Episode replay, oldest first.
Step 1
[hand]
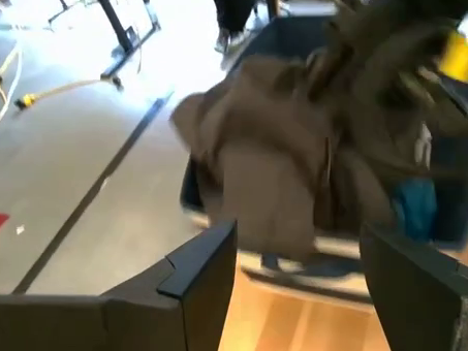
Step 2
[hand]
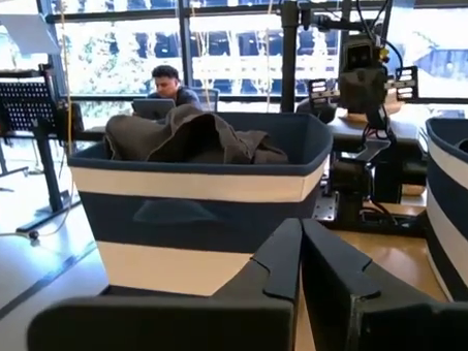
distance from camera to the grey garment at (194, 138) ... 15.6in
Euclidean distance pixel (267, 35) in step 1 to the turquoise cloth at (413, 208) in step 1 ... 14.3in
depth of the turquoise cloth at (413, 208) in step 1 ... 13.7in
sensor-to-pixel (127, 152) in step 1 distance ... 83.9in
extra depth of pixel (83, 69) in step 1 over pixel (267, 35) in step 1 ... 93.5in
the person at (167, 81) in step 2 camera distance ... 117.7in
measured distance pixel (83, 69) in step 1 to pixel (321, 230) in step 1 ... 121.9in
